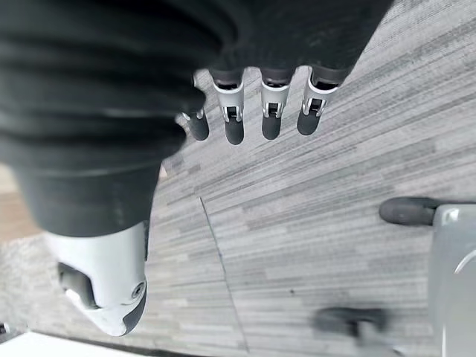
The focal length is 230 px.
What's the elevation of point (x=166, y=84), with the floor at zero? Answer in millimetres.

About 594 millimeters.

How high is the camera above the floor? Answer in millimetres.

About 643 millimeters.

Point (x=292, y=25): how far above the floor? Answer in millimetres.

About 554 millimeters.

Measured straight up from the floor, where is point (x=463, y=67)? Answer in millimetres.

About 0 millimeters.

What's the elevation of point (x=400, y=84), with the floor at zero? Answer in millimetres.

About 0 millimeters.

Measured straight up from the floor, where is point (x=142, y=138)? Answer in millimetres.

About 597 millimeters.

